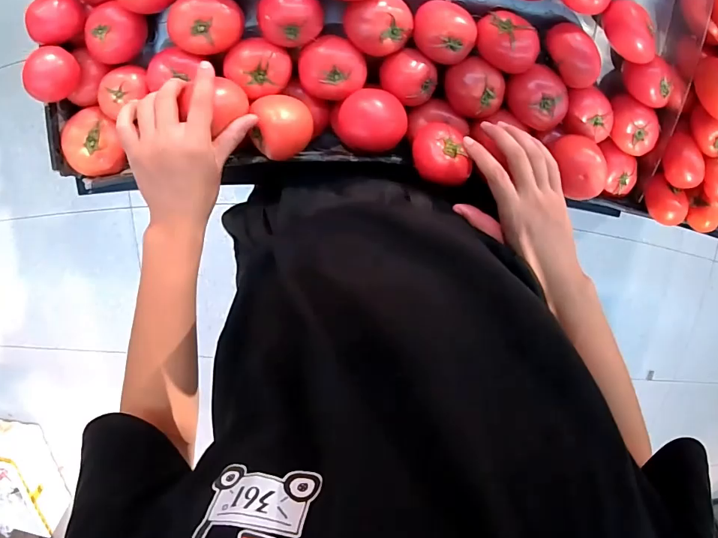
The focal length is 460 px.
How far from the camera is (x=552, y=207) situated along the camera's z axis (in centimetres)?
42.6

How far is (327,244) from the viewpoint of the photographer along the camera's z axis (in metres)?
0.406

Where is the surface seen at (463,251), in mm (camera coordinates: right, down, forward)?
(85, -16, 367)

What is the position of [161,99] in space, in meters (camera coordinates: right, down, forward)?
(-0.170, -0.165, 0.384)

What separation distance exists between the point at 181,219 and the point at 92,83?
0.214 m

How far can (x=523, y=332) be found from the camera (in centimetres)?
30.5

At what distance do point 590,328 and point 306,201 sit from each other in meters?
0.324

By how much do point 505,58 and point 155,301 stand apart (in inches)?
17.24

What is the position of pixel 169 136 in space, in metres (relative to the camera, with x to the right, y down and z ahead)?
(-0.162, -0.125, 0.382)

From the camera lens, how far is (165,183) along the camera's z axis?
39.8 centimetres

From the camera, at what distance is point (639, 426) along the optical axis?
0.406 metres

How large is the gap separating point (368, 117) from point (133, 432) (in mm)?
362

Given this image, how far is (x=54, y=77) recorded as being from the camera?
389 millimetres

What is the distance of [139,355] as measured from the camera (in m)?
0.414

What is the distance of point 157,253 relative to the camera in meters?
0.421

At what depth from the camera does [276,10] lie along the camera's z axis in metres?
0.388
